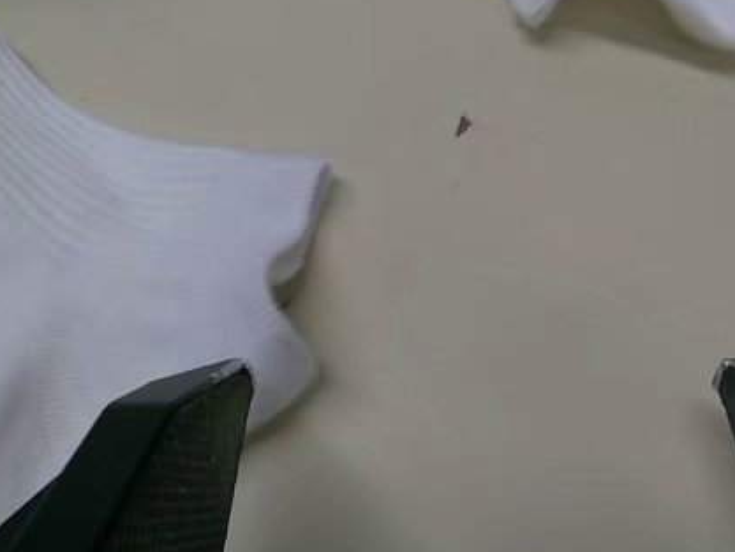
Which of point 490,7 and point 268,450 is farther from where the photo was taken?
point 490,7

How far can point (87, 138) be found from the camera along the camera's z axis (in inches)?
6.73

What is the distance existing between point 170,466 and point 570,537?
60 mm

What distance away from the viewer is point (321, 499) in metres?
0.111

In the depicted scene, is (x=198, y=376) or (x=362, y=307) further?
(x=362, y=307)

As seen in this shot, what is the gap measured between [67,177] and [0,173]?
17mm

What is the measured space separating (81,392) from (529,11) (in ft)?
0.453

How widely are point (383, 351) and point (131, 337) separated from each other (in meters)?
0.048

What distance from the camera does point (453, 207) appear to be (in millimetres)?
146

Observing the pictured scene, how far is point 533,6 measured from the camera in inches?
6.99

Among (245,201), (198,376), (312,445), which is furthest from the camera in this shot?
(245,201)

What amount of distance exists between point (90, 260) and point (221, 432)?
7.1 cm

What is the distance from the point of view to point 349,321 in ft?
0.431

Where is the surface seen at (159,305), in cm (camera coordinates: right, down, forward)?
(-4.0, 0.6, 13.7)

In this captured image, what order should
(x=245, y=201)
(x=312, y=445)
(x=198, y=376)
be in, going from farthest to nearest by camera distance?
(x=245, y=201)
(x=312, y=445)
(x=198, y=376)

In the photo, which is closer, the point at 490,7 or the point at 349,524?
the point at 349,524

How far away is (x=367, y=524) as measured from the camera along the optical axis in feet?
0.355

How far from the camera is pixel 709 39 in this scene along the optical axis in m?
0.163

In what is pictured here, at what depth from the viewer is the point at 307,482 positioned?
4.48 inches

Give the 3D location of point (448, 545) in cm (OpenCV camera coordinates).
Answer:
(1.3, 4.2, 10.4)

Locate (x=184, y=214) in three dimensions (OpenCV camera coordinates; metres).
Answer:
(-0.039, -0.013, 0.151)

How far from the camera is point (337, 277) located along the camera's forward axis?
0.138 metres

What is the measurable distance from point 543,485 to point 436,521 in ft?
0.059
